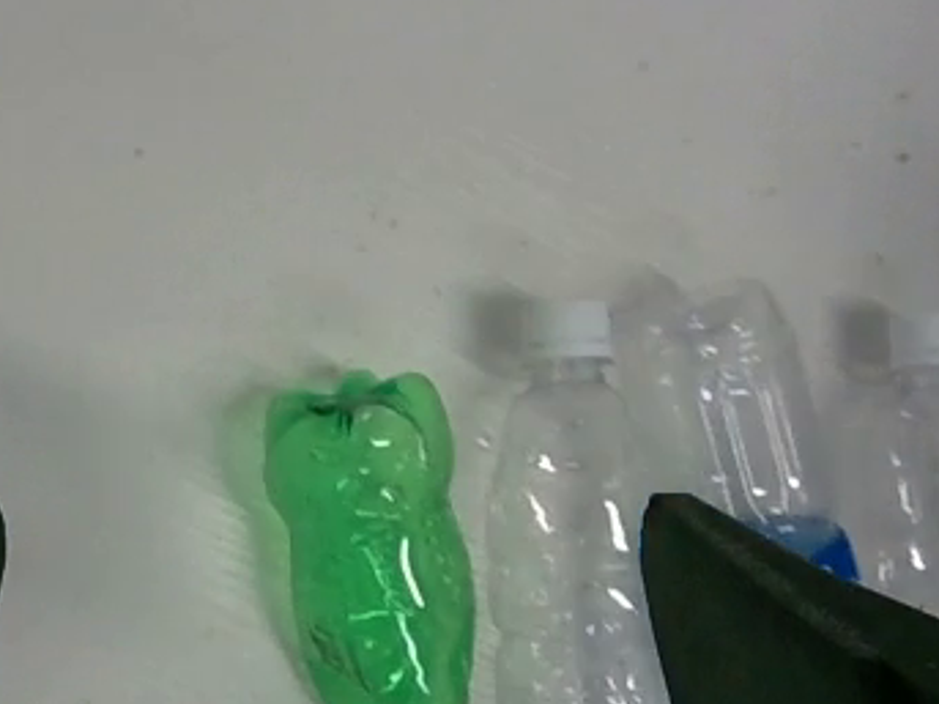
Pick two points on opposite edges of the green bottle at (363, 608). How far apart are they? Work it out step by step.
Physical span ≈ 5.7 cm
Edge pixels: (296, 618), (472, 593)
Span in pixels = √((472 − 296)² + (618 − 593)²) = 178 px
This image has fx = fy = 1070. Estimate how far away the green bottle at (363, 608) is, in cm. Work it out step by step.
Distance = focal length × physical span / span in pixels = 1070 × 5.7 / 178 = 34.3 cm
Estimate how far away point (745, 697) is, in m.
0.110
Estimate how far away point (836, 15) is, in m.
0.453
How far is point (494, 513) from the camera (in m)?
0.399
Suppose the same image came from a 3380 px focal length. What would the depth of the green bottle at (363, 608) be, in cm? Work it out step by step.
Distance = focal length × physical span / span in pixels = 3380 × 5.7 / 178 = 108.2 cm
